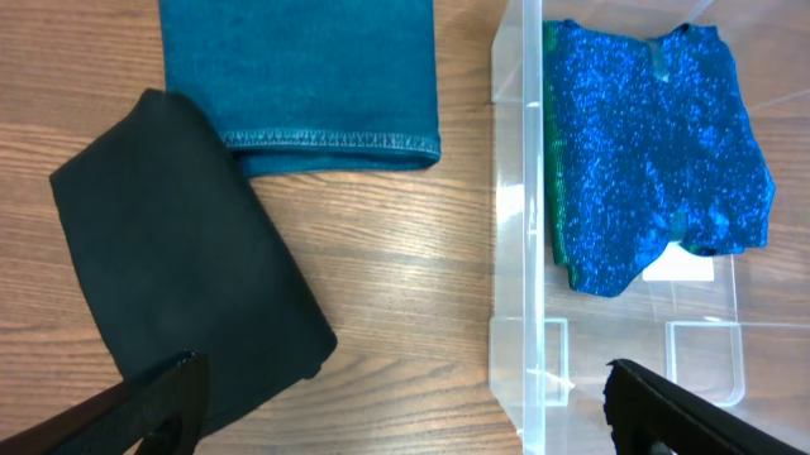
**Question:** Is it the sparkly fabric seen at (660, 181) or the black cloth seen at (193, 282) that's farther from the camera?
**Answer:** sparkly fabric

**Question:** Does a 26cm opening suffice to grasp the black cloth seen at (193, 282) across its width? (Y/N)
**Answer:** Y

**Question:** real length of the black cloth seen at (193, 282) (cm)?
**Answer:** 22.4

